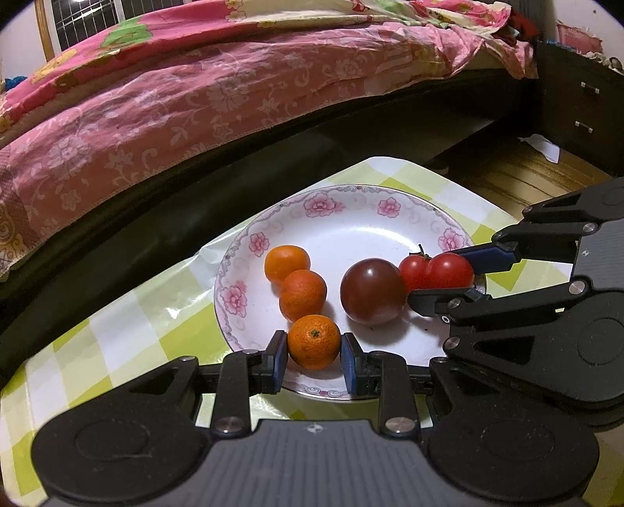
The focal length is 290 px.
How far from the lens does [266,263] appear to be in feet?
0.65

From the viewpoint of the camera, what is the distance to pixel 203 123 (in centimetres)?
23.0

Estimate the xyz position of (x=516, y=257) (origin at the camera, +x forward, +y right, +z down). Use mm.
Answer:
(128, 109, -7)

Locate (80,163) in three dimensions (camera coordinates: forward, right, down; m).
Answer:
(0.173, -0.198, -0.091)

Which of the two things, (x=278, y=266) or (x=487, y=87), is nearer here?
(x=278, y=266)

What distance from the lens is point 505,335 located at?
0.276 feet

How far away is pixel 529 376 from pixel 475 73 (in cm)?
69.8

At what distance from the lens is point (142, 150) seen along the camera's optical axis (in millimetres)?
204

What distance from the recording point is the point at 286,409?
15.9cm

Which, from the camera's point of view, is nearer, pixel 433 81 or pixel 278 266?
pixel 278 266

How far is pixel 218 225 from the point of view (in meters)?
0.29

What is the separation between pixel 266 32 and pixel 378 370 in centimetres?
35.1

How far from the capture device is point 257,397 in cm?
16.5

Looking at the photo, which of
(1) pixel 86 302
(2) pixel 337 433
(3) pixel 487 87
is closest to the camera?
(2) pixel 337 433

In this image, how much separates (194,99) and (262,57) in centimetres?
8.7

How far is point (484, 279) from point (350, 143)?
261 mm

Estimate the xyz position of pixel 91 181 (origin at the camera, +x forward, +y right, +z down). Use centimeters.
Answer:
(18.7, -19.1, -7.7)

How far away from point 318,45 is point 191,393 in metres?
0.35

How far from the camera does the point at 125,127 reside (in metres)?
0.19

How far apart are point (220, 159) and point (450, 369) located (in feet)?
0.86

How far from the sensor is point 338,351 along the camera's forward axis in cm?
15.3

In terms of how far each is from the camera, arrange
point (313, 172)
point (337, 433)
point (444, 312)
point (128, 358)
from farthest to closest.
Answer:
point (313, 172), point (128, 358), point (444, 312), point (337, 433)

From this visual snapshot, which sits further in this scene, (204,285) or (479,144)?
(479,144)
